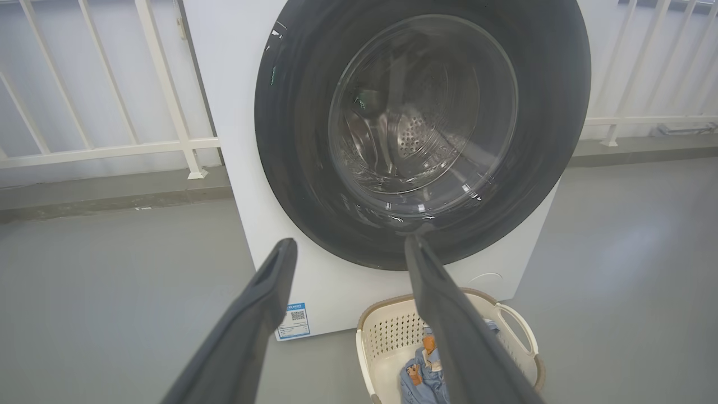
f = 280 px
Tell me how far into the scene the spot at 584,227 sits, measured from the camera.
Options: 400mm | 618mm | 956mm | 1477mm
956mm
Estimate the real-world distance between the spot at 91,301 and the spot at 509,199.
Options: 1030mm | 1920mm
1030mm
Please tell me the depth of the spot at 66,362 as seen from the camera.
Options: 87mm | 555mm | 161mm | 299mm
555mm
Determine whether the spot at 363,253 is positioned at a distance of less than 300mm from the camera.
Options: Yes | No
No
